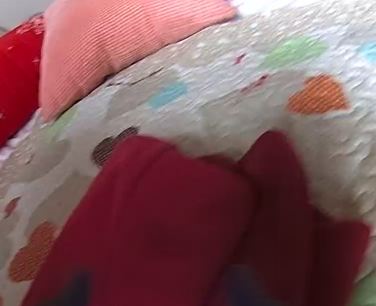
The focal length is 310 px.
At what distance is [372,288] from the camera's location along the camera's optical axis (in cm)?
14.7

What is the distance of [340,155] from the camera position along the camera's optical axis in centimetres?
22.3

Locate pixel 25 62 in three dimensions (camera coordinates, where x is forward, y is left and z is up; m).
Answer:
(0.688, 0.402, 0.243)

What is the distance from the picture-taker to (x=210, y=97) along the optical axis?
1.202 feet

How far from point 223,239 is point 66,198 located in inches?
9.79

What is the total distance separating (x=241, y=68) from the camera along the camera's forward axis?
38.5 centimetres

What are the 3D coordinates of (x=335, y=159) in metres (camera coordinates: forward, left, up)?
(0.224, -0.116, -0.002)

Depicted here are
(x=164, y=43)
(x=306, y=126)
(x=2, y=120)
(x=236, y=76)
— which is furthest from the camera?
(x=2, y=120)

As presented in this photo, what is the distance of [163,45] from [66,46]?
179 mm

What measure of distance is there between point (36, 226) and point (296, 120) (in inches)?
13.15

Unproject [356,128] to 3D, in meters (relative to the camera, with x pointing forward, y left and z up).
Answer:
(0.232, -0.141, 0.024)

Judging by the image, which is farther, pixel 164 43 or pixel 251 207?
pixel 164 43

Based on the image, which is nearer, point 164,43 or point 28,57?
point 164,43

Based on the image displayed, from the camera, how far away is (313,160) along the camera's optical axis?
0.233 meters

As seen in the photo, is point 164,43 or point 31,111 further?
point 31,111

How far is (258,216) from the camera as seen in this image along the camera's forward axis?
199 millimetres

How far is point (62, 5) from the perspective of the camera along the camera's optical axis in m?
0.601

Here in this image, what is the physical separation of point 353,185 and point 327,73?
136 millimetres

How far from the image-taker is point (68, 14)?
0.547 m

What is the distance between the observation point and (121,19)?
0.498 m

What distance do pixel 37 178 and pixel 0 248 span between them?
0.431 feet

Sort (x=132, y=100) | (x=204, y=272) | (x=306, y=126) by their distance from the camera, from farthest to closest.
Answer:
(x=132, y=100) > (x=306, y=126) > (x=204, y=272)

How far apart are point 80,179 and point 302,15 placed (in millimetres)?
400
